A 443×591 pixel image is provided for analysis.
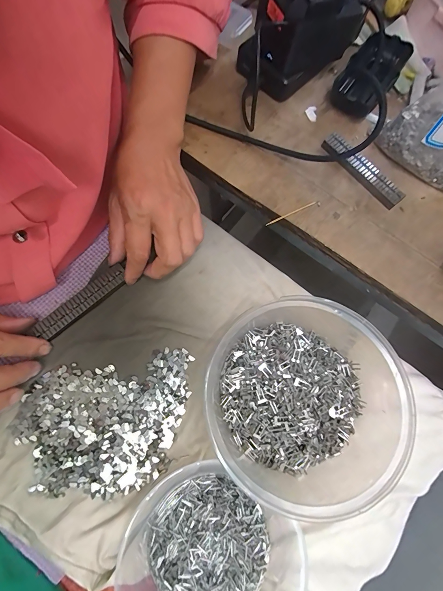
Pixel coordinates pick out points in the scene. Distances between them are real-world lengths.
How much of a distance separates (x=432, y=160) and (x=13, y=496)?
1.552 ft

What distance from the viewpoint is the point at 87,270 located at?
28.5 centimetres

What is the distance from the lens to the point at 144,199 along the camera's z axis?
22.6cm

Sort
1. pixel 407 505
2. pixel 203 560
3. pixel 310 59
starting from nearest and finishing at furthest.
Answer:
pixel 203 560 → pixel 407 505 → pixel 310 59

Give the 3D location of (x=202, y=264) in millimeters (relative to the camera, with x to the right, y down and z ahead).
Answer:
(-19, -31, 293)

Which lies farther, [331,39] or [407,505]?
[331,39]

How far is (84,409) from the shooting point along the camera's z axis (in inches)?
9.62

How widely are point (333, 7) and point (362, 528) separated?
1.493ft

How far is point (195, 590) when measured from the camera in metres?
0.207

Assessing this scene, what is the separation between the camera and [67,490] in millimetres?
229

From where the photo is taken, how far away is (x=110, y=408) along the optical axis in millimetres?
246

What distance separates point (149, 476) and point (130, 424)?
4.3cm

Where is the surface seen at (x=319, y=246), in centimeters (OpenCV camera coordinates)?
(9.7, -4.8, 28.8)

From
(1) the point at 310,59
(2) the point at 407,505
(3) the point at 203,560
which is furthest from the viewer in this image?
(1) the point at 310,59

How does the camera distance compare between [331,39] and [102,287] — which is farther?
[331,39]

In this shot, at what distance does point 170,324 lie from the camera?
0.275 metres

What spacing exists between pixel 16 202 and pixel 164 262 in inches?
4.30

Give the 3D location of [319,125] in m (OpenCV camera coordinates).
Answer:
(0.106, -0.184, 0.317)

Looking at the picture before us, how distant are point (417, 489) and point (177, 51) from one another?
0.426 m

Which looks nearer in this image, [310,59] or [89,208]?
[89,208]

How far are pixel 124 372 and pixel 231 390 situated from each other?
0.100 metres

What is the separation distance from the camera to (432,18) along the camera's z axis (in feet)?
1.005

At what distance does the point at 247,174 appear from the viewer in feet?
0.981
